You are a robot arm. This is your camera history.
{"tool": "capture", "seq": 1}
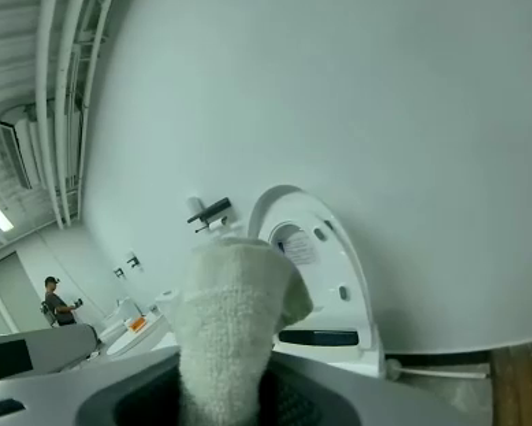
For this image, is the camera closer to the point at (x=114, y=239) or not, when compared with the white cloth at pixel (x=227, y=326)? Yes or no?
No
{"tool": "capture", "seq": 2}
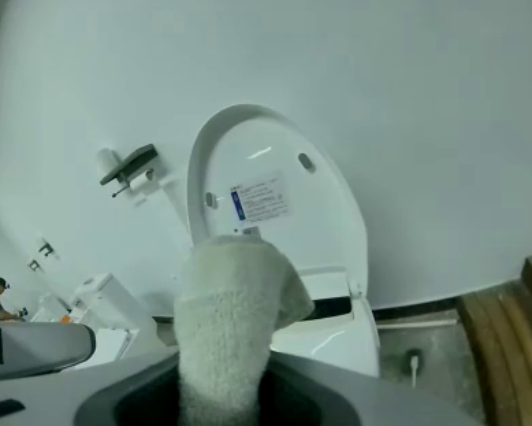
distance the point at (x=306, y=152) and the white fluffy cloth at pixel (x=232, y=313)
Around 437 millimeters
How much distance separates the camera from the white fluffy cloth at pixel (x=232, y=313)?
Around 70 millimeters
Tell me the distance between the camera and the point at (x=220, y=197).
Around 540 millimeters
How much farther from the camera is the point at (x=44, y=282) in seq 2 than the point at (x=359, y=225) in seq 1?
1127 millimeters
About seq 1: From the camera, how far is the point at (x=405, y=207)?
Around 657 millimeters
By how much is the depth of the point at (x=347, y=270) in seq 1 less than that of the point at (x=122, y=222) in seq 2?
294 millimeters
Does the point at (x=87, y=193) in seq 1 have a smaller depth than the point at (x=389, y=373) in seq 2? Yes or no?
No
